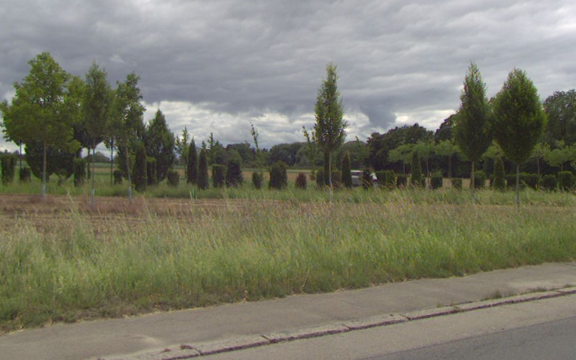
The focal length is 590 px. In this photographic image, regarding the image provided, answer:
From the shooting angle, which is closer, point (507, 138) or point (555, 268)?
point (555, 268)

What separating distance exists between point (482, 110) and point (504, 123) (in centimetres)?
94

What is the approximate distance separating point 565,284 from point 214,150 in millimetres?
34253

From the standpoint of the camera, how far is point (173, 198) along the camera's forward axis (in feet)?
80.5

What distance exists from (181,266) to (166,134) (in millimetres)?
34738

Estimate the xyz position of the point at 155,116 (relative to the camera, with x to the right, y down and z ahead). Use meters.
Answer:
(-9.26, -4.28, 40.43)

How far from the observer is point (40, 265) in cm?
641

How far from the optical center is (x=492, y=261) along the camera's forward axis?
382 inches

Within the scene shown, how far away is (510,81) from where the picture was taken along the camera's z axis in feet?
76.8

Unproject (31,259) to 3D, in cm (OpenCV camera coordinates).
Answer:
(-288, 86, 640)

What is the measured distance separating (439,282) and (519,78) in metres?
17.7

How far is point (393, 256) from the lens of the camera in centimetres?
875

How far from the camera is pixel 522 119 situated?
23195 mm

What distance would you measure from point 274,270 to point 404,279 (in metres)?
1.89

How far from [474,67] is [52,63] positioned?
1611cm

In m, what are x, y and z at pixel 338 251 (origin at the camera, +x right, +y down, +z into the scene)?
(0.66, 0.93, 8.12)

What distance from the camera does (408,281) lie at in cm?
807

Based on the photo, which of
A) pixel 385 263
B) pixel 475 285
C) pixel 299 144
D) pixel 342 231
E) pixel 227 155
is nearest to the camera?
pixel 475 285

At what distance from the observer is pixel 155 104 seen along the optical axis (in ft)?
134

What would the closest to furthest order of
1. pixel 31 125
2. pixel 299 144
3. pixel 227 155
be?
pixel 31 125
pixel 227 155
pixel 299 144

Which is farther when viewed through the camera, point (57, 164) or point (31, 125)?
point (57, 164)

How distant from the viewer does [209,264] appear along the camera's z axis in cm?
719
